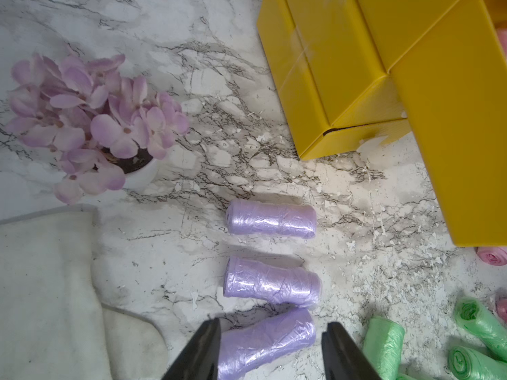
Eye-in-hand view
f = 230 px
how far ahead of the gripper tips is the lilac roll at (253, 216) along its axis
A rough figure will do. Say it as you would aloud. One hundred forty-five millimetres.
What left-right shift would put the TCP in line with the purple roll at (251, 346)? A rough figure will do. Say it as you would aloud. Seventeen millimetres to the left.
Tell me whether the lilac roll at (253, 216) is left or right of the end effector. Left.
